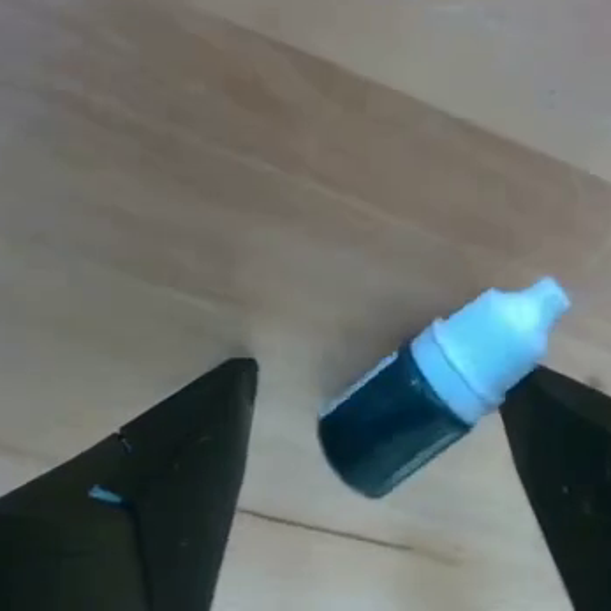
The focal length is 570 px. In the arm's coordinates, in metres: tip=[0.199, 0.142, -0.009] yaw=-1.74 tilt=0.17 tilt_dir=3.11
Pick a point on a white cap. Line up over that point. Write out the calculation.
White cap: at (479, 349)
Where the gripper would land: (390, 392)
Error right in the picture ≈ 0.014 m
Error up in the picture ≈ 0.015 m
Picture right, in the arm's axes = (cos(yaw), sin(yaw)) = (cos(-1.74), sin(-1.74)) = (-0.168, -0.986)
Picture up, in the arm's axes = (-sin(yaw), cos(yaw)) = (0.986, -0.168)
Move = error right * picture right + error up * picture up = 0.014 * (-0.168, -0.986) + 0.015 * (0.986, -0.168) = (0.012, -0.016) m
Goal = tip + move = (0.199, 0.142) + (0.012, -0.016) = (0.211, 0.126) m
Length of the move = sqrt(0.012^2 + (-0.016)^2) = 0.02000 m
Lined up already (within 0.02 m)? 0.02000 >= 0.02, so no
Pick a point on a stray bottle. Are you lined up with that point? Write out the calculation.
Stray bottle: at (439, 382)
Where the gripper would land: (390, 392)
Error right in the picture ≈ 0.008 m
Error up in the picture ≈ 0.009 m
Picture right, in the arm's axes = (cos(yaw), sin(yaw)) = (cos(-1.74), sin(-1.74)) = (-0.168, -0.986)
Picture up, in the arm's axes = (-sin(yaw), cos(yaw)) = (0.986, -0.168)
Move = error right * picture right + error up * picture up = 0.008 * (-0.168, -0.986) + 0.009 * (0.986, -0.168) = (0.008, -0.009) m
Goal = tip + move = (0.199, 0.142) + (0.008, -0.009) = (0.207, 0.133) m
Length of the move = sqrt(0.008^2 + (-0.009)^2) = 0.012 m
Lined up (within 0.02 m)? 0.012 < 0.02, so yes
